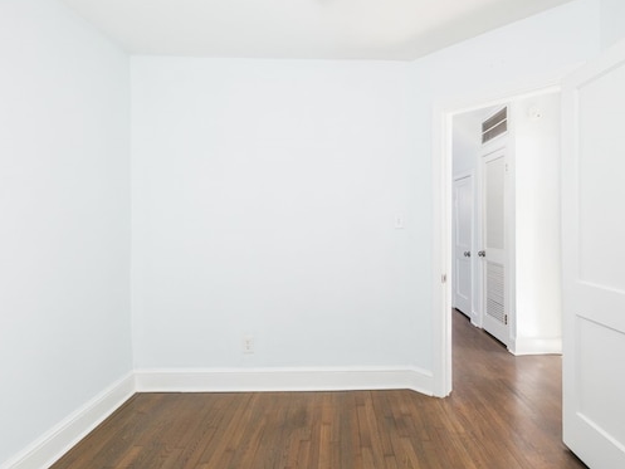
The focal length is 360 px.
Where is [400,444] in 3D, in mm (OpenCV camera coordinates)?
(501, 1180, 1961)

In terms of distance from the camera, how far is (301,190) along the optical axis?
274 centimetres

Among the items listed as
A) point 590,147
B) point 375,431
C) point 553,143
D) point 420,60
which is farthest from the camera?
point 553,143

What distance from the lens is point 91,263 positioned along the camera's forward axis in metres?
2.40

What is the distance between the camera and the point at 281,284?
276 centimetres

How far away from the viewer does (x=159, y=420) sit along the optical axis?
2.39 metres

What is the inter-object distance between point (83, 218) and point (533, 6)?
296cm

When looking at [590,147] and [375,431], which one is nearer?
[590,147]

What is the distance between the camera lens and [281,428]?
2212 millimetres

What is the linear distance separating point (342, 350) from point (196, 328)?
1123mm

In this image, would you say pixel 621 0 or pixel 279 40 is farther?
pixel 279 40

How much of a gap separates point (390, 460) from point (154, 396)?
5.93ft

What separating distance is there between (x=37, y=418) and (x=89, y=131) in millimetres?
1644

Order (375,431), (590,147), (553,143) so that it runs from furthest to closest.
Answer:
1. (553,143)
2. (375,431)
3. (590,147)

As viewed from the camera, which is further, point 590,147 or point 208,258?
point 208,258

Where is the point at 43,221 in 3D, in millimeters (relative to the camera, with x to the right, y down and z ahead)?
(-1409, -66, 2027)

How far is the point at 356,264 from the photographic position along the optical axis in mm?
2723

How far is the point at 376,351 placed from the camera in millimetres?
2709

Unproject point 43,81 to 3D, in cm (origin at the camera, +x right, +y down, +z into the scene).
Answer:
(-141, -81, 203)

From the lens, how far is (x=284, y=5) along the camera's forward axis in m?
2.08

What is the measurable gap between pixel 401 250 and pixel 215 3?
1.99 metres

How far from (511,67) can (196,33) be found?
204 centimetres

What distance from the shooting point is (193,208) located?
2786 mm
